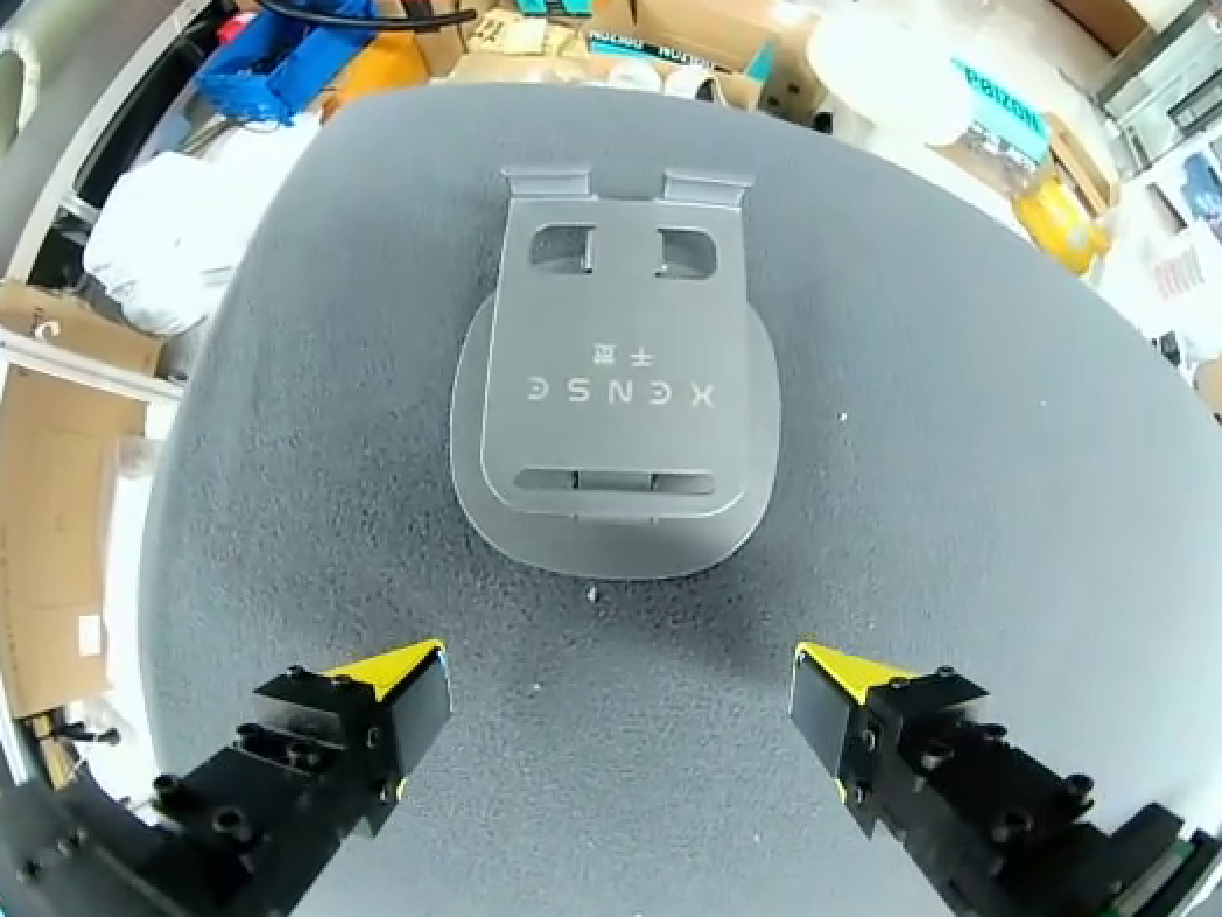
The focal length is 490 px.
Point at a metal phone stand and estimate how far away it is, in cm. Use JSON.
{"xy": [616, 407], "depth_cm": 10.4}
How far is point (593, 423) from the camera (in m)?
0.10
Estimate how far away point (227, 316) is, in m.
0.12
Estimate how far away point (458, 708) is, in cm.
11.5
